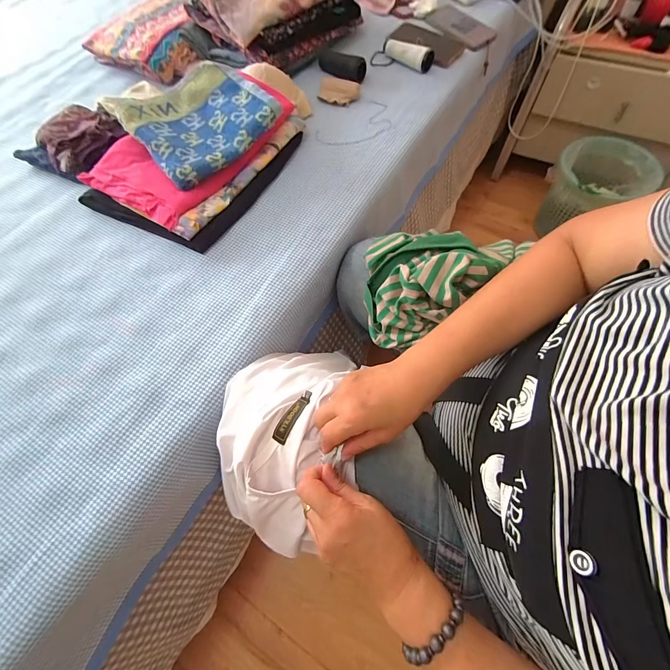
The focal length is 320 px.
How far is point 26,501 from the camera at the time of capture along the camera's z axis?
36.0 cm

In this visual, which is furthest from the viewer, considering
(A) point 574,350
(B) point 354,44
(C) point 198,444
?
(B) point 354,44

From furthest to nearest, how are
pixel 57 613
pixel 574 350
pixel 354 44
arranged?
pixel 354 44
pixel 57 613
pixel 574 350

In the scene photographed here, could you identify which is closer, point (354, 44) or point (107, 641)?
point (107, 641)

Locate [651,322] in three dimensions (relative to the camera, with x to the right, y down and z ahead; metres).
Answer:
(0.204, -0.008, 0.205)

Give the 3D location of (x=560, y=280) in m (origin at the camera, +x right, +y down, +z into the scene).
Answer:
(0.220, -0.054, 0.311)

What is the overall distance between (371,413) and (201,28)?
85.0cm

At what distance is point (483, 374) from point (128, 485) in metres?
0.466

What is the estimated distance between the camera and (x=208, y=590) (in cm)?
53.6

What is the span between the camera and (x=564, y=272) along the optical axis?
0.311 meters

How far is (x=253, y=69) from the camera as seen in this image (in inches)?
22.79

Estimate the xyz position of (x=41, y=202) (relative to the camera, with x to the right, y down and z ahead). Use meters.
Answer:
(-0.497, -0.225, 0.539)

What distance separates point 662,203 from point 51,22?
4.995ft

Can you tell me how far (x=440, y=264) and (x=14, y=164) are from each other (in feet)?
2.542

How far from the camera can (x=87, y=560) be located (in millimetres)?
345

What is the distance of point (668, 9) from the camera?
811 millimetres

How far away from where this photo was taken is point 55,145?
1.744 ft

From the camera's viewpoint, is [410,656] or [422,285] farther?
[422,285]

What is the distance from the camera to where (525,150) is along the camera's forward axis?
1073 millimetres

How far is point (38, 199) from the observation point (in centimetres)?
54.1

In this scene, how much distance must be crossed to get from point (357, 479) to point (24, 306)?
52.0 centimetres

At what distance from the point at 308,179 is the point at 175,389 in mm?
421

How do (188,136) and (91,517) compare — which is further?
(188,136)
